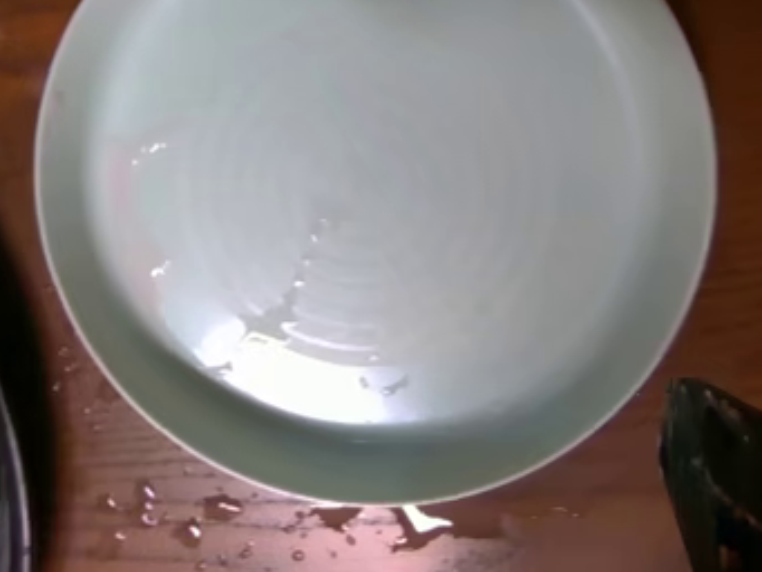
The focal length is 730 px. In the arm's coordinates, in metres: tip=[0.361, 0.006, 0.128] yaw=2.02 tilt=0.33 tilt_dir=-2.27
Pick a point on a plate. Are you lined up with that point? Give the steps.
Plate: pixel (376, 184)
Where the gripper would land: (371, 241)
Gap right in the image ≈ 0.001 m
Gap up in the image ≈ 0.018 m
Image right, in the arm's axes = (cos(yaw), sin(yaw)) = (cos(2.02), sin(2.02)) = (-0.434, 0.901)
Image up, in the arm's axes = (-sin(yaw), cos(yaw)) = (-0.901, -0.434)
Move = gap right · image right + gap up · image up = 0.001 · (-0.434, 0.901) + 0.018 · (-0.901, -0.434) = (-0.017, -0.007) m
Goal = tip + move = (0.361, 0.006) + (-0.017, -0.007) = (0.344, -0.001) m
Length of the move = √((-0.017)² + (-0.007)²) = 0.018 m
Lined up (within 0.02 m)? 0.018 < 0.02, so yes
